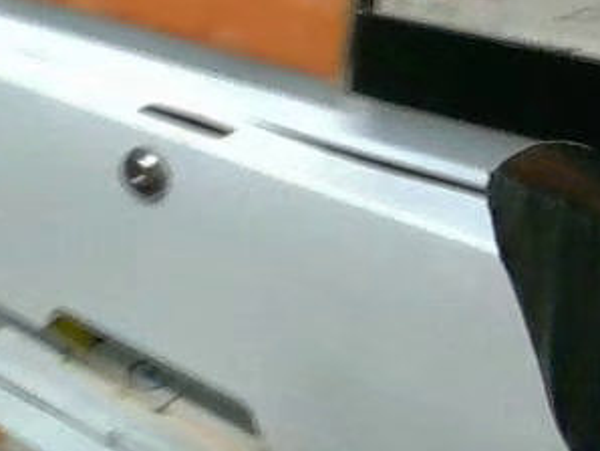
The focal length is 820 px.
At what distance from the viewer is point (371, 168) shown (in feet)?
0.912

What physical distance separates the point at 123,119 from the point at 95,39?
3.6cm

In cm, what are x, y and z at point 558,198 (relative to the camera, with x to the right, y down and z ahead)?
(2.6, -0.3, 9.1)

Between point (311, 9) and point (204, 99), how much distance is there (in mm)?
57

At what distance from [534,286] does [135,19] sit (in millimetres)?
226

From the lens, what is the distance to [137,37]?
30.3 cm

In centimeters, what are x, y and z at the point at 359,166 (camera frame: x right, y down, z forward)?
(1.9, -2.0, 27.8)

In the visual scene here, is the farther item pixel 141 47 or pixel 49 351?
pixel 49 351

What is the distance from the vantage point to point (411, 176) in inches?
10.86

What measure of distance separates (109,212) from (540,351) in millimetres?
257

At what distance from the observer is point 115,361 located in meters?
0.496

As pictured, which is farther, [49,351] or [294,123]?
[49,351]

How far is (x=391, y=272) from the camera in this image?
286 millimetres

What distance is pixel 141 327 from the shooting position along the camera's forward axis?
0.363 meters

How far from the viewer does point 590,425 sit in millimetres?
89

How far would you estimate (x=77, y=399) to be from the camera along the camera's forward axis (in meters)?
0.493

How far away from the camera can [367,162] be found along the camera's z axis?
0.920 feet

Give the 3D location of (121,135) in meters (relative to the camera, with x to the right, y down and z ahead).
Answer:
(-0.068, -0.034, 0.307)

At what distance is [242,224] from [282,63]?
63 millimetres
